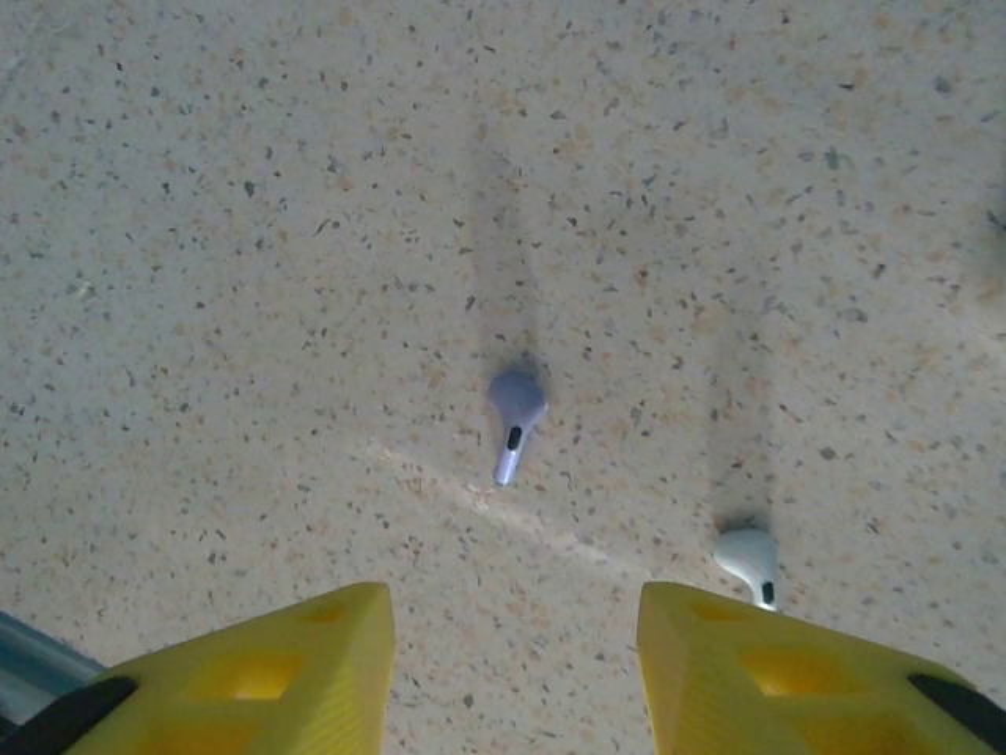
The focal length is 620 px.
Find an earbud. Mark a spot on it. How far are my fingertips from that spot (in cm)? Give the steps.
Where the fingertips would meet: at (514, 612), depth: about 9.3 cm
Earbud: at (745, 551), depth: about 16.4 cm
Forward = object depth - fingertip depth = 16.4 - 9.3 = 7.1 cm
Right of the fingertips: about 6.3 cm
Down from the fingertips: about 1.0 cm
Total distance = sqrt(forward^2 + right^2 + down^2) = sqrt(7.1^2 + 6.3^2 + 1.0^2) = 9.5 cm
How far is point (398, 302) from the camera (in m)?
0.18
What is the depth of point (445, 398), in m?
0.18
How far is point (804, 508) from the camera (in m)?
0.17
